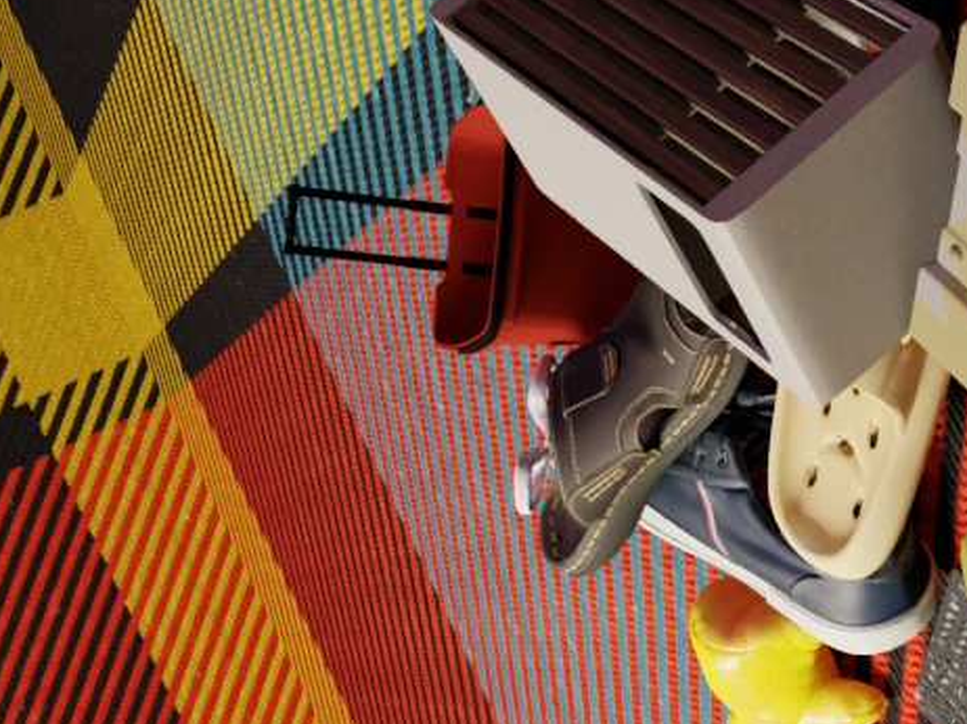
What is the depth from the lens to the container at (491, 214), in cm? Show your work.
Opposite edges: (290, 194), (638, 282)
Real span across the line of sight ≈ 20.7 cm
Apparent span = √((638 - 290)² + (282 - 194)²) = 359 px
Focal length ≈ 1920 px
Distance = focal length × real span / apparent span = 1920 × 20.7 / 359 = 110.7 cm
